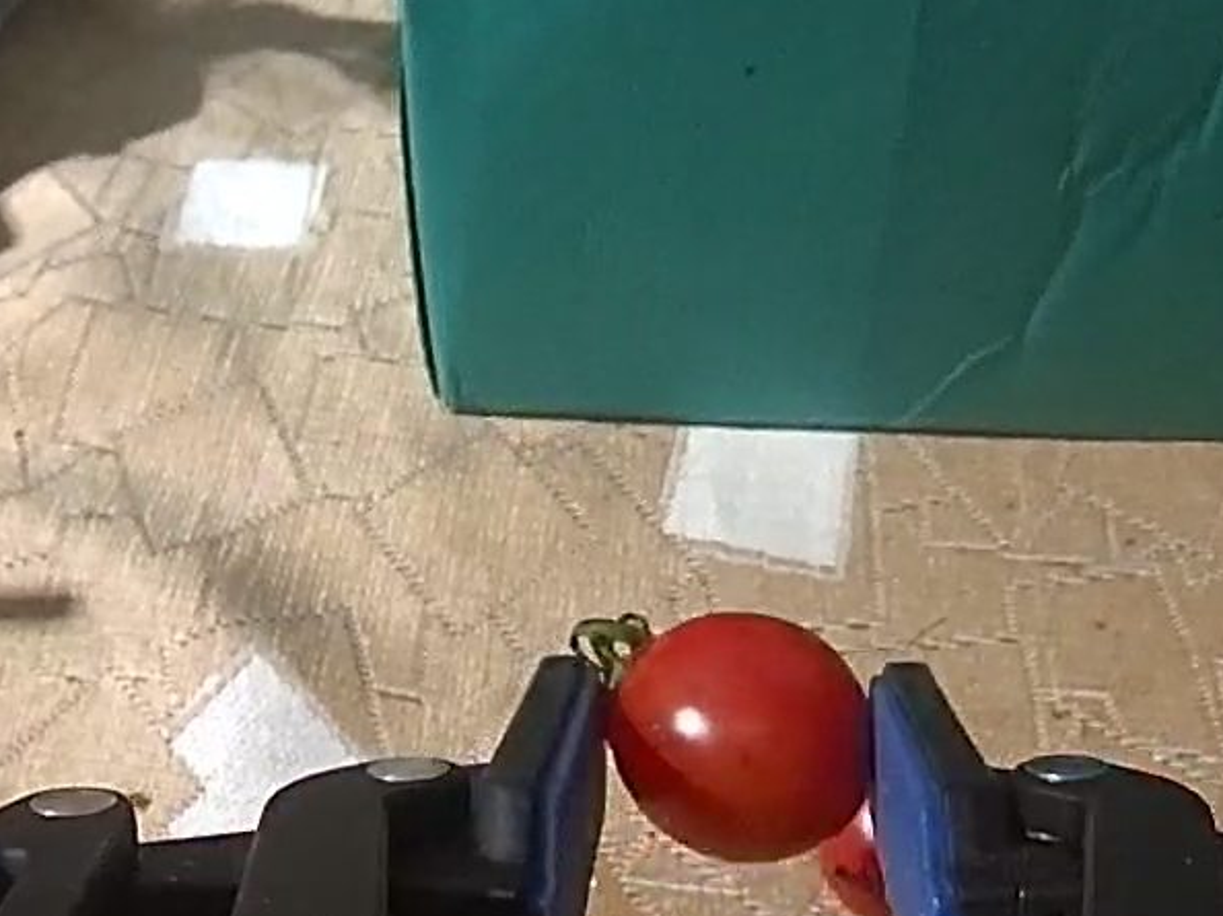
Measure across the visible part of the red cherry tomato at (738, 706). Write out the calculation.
Physical size ≈ 2.3 cm
Opposite edges: (738, 612), (738, 861)
Apparent size = 861 - 612 = 249 px
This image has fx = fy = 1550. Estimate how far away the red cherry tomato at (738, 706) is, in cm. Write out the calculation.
Depth = focal length · physical size / apparent size = 1550 · 2.3 / 249 = 14.3 cm
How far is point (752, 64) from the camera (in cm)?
23.0
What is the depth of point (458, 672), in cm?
24.3
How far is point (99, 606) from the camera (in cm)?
24.4
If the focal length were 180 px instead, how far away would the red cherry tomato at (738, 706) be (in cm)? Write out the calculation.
Depth = focal length · physical size / apparent size = 180 · 2.3 / 249 = 1.7 cm
